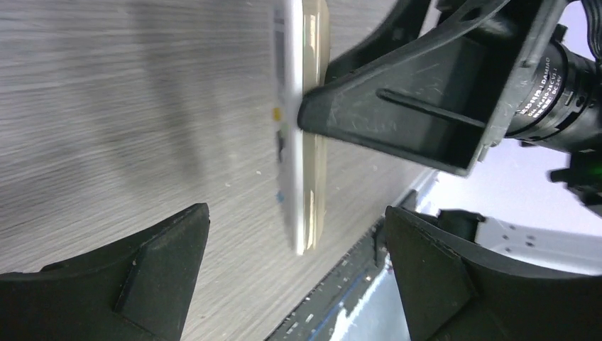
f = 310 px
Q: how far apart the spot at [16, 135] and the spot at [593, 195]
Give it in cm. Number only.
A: 32.9
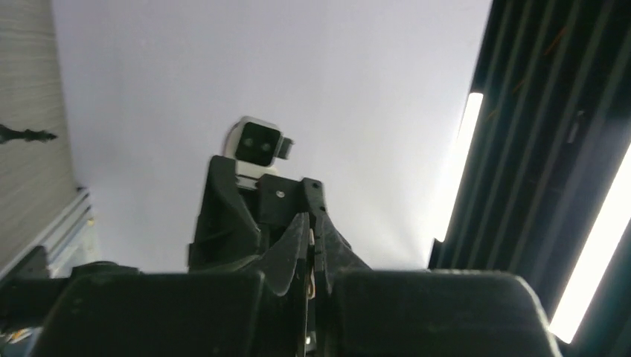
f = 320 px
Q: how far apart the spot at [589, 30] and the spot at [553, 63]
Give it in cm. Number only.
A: 21.7
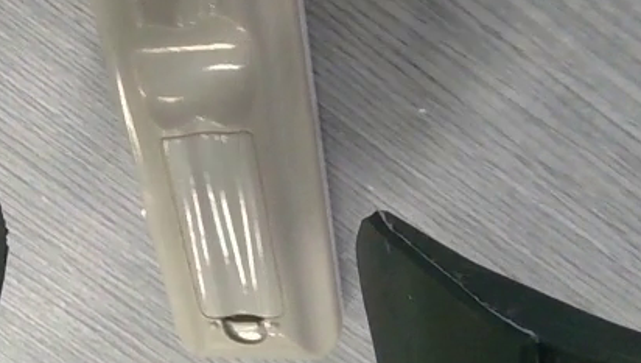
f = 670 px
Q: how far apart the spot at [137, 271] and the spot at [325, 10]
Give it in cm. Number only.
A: 10.3
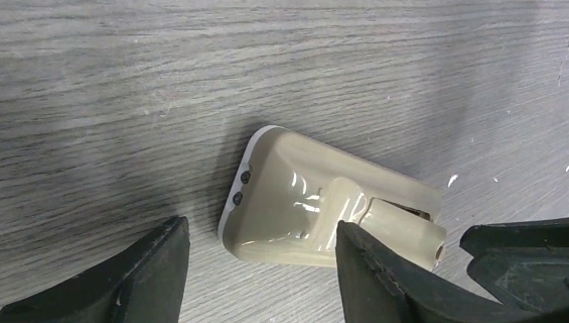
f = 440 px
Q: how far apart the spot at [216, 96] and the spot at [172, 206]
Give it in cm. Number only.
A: 4.0
